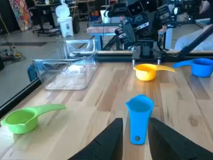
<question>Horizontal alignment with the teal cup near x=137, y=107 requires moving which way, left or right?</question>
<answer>Right</answer>
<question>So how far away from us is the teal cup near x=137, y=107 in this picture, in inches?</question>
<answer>16.5 inches</answer>
